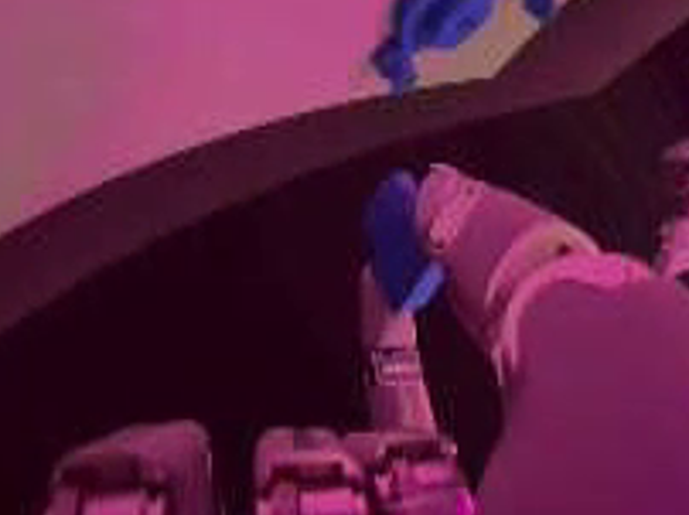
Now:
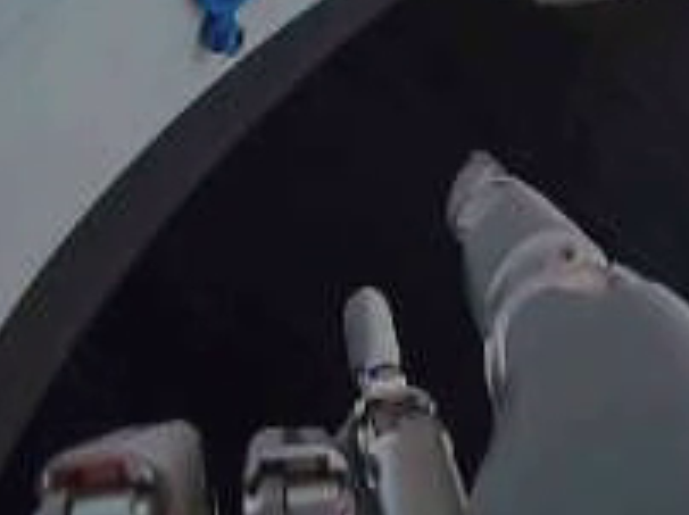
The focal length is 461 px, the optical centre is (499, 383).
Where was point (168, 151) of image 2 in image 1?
[281, 139]
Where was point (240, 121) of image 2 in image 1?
[347, 148]
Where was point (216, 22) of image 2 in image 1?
[397, 50]
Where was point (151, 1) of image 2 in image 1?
out of view
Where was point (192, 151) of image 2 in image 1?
[298, 151]
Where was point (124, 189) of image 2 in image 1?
[229, 149]
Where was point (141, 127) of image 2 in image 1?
[281, 103]
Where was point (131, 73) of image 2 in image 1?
[306, 45]
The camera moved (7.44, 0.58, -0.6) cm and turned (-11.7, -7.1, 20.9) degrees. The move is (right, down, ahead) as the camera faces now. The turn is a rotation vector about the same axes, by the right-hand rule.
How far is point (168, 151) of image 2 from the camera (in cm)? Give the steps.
Match in image 1: (281, 139)
Lens distortion: too large to triangulate
Estimated depth ≈ 24.2 cm
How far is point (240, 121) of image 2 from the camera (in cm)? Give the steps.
Match in image 1: (347, 148)
Lens distortion: too large to triangulate
Estimated depth ≈ 31.0 cm
